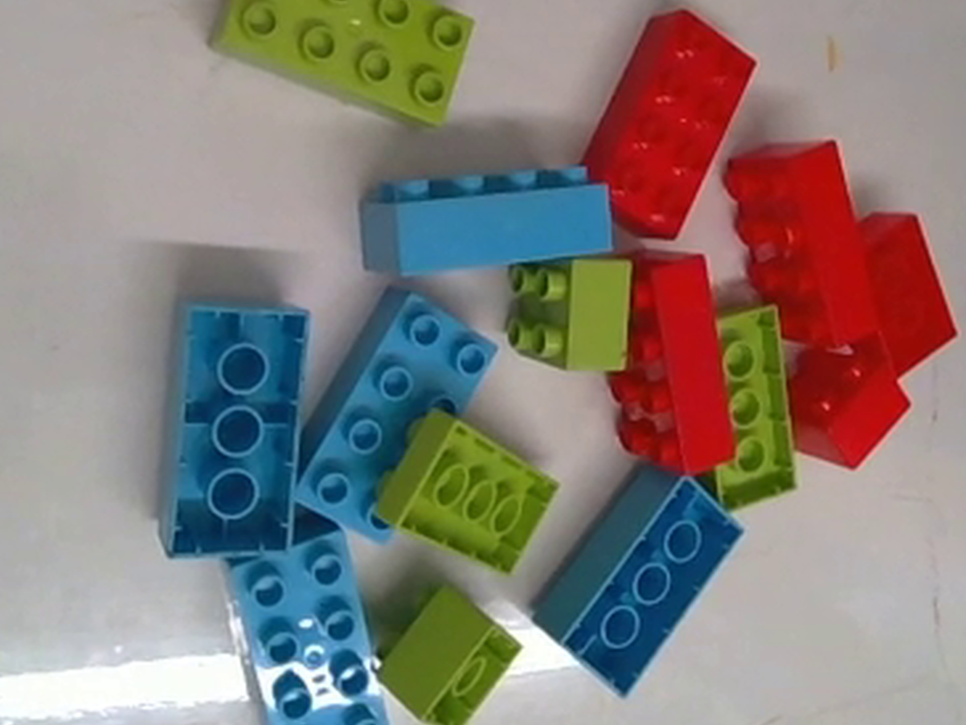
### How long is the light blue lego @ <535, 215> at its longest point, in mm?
approx. 68 millimeters

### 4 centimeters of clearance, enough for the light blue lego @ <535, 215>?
yes

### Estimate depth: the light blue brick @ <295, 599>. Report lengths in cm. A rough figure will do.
approx. 27 centimeters

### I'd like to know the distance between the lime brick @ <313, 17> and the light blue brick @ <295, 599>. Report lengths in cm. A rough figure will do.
approx. 15 centimeters

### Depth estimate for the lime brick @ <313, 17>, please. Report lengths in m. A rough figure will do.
approx. 0.27 meters

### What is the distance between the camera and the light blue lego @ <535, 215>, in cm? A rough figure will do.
approx. 28 centimeters

